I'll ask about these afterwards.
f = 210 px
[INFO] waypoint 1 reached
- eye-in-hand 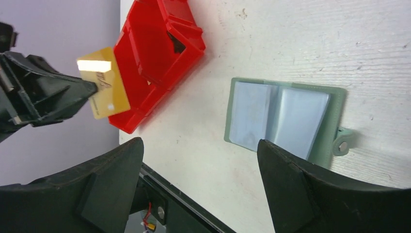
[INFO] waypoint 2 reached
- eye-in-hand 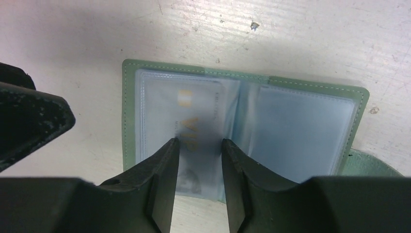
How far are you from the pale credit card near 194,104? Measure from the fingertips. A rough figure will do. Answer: 27 mm.
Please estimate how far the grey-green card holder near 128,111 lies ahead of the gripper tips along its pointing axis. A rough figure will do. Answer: 26 mm.
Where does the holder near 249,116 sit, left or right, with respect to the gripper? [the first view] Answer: Right.
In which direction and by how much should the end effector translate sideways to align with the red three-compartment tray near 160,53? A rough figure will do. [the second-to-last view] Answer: Left: 89 mm.
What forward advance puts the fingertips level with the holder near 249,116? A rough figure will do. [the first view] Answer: 115 mm.
